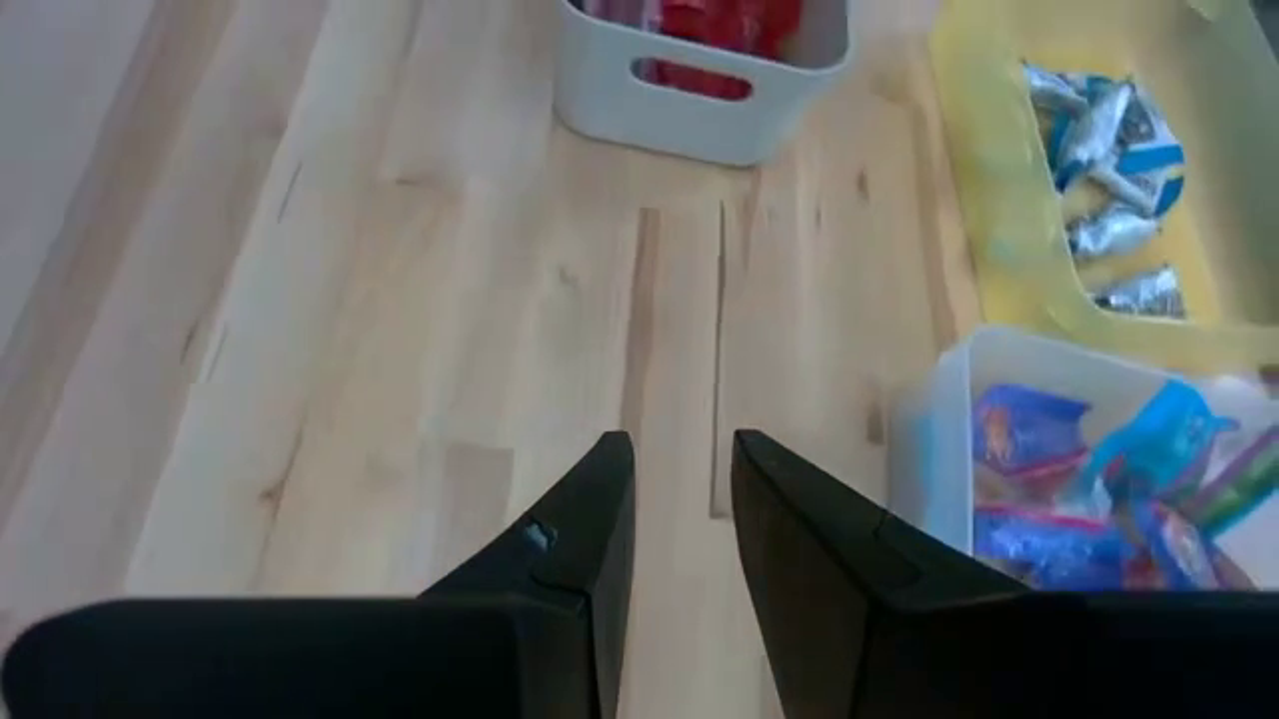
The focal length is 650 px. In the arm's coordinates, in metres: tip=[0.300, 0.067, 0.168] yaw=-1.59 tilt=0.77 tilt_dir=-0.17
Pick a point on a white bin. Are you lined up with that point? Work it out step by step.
White bin: at (624, 110)
Spot straight below the gripper: (598, 560)
Offset right in the image ≈ 0.004 m
Offset up in the image ≈ 0.211 m
Image right, in the arm's axes = (cos(yaw), sin(yaw)) = (cos(-1.59), sin(-1.59)) = (-0.019, -1.000)
Image up, in the arm's axes = (-sin(yaw), cos(yaw)) = (1.000, -0.019)
Move = offset right * image right + offset up * image up = 0.004 * (-0.019, -1.000) + 0.211 * (1.000, -0.019) = (0.211, -0.008) m
New position = tip + move = (0.300, 0.067) + (0.211, -0.008) = (0.511, 0.059) m
Length of the move = sqrt(0.211^2 + (-0.008)^2) = 0.211 m
Lined up (within 0.02 m)? 0.211 >= 0.02, so no
